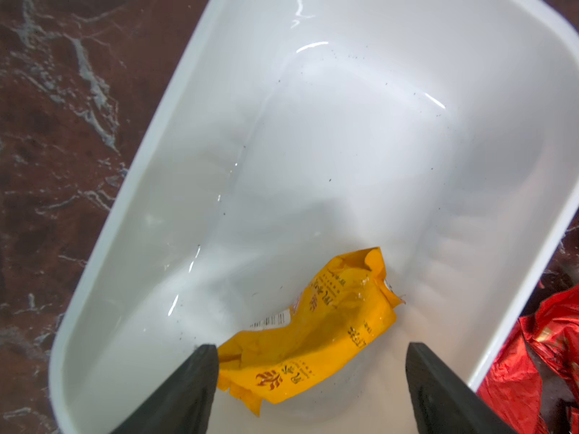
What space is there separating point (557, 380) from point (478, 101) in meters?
0.195

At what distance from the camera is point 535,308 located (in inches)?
6.10

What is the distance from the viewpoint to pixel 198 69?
95 millimetres

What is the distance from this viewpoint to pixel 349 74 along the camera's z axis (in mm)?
150

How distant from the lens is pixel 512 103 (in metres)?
0.109

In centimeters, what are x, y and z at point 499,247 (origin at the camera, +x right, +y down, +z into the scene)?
(10.1, 1.4, 10.7)

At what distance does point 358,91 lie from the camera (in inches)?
5.94

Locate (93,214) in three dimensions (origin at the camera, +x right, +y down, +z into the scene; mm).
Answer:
(-128, -1, 172)

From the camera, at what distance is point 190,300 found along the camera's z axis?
17.0cm

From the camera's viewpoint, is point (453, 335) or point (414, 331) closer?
point (453, 335)

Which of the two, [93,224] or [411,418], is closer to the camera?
[411,418]

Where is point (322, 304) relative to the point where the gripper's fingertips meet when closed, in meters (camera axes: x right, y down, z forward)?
(0.008, -0.009, 0.025)

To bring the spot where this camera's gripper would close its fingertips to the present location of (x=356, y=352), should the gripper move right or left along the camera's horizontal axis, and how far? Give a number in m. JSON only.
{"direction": "right", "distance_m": 0.027}

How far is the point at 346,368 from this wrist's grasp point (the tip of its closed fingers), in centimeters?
9.3

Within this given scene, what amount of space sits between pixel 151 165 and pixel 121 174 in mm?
88

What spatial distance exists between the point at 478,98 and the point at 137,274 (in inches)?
7.67

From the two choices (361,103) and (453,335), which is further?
(361,103)

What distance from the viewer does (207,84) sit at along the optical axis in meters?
0.103

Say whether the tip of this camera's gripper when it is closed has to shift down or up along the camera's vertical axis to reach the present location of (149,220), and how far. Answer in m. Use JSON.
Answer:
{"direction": "up", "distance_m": 0.049}

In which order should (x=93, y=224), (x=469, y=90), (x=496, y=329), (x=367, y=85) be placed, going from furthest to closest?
1. (x=93, y=224)
2. (x=367, y=85)
3. (x=469, y=90)
4. (x=496, y=329)

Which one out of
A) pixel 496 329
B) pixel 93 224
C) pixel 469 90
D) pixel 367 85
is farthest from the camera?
pixel 93 224

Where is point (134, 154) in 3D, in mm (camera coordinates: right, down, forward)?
(-100, -38, 167)

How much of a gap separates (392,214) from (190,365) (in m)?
0.132

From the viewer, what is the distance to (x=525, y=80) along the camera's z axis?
10.0 cm

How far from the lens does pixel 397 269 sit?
0.159 m

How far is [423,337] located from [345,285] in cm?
5.9

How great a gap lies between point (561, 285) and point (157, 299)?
0.895 ft
